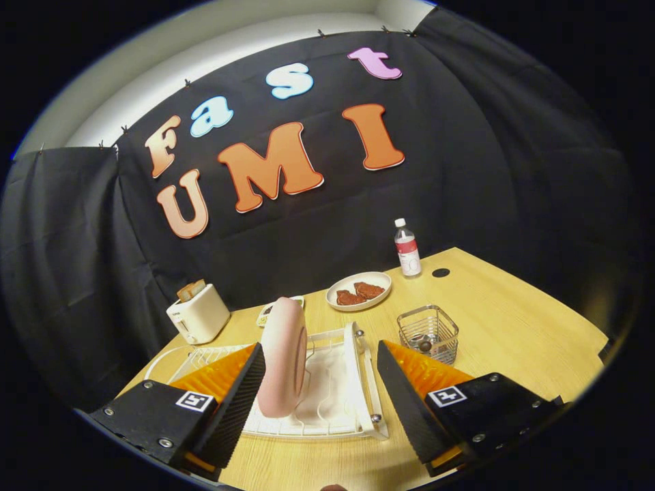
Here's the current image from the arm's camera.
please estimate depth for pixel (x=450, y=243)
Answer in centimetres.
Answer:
76.0 centimetres
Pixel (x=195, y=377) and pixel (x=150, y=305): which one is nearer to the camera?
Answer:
pixel (x=195, y=377)
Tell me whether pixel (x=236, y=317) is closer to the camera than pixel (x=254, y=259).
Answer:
yes
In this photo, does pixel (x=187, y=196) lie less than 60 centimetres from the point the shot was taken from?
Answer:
no
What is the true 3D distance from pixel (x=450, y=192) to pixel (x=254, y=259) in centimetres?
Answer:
80.2 centimetres
